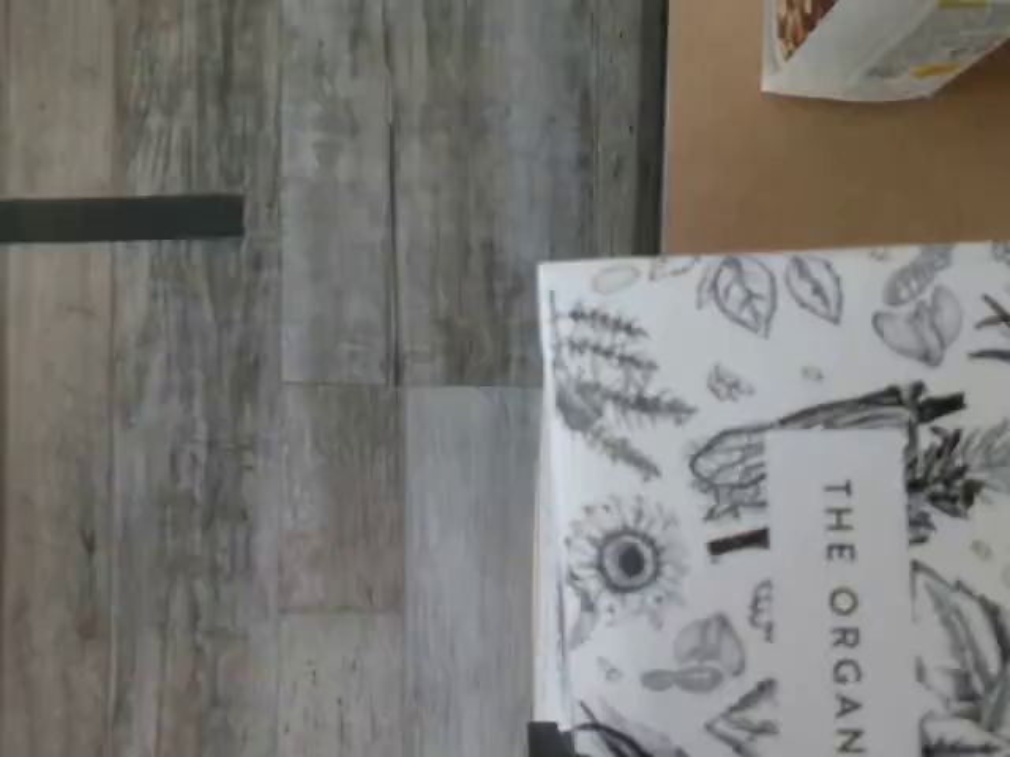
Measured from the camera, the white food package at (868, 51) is 275 millimetres away.
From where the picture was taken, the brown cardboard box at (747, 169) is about 328 millimetres away.
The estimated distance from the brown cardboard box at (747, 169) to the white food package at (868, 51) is 61 millimetres.
